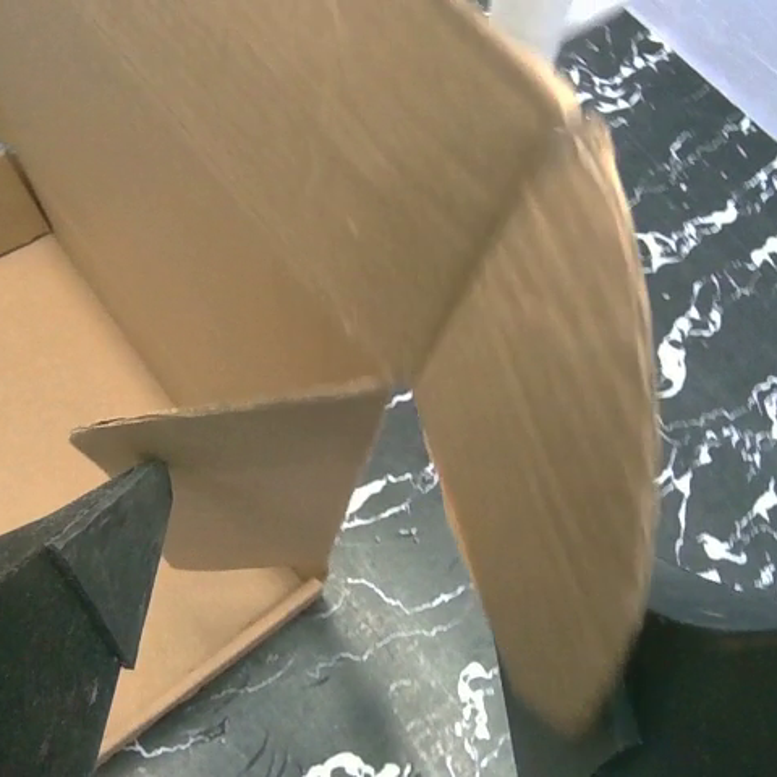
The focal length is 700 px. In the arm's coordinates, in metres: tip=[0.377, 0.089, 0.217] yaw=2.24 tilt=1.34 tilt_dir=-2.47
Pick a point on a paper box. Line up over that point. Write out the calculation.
Paper box: pixel (68, 275)
Where the gripper would land: (317, 478)
Gap right in the image ≈ -0.147 m
Gap up in the image ≈ 0.191 m
Image right, in the arm's axes = (cos(yaw), sin(yaw)) = (cos(2.24), sin(2.24)) = (-0.620, 0.784)
Image up, in the arm's axes = (-sin(yaw), cos(yaw)) = (-0.784, -0.620)
Move = gap right * image right + gap up * image up = -0.147 * (-0.620, 0.784) + 0.191 * (-0.784, -0.620) = (-0.059, -0.234) m
Target = tip + move = (0.377, 0.089) + (-0.059, -0.234) = (0.318, -0.145) m
Distance to move = sqrt((-0.059)^2 + (-0.234)^2) = 0.241 m
Lined up before the move (within 0.02 m)? 0.241 >= 0.02, so no
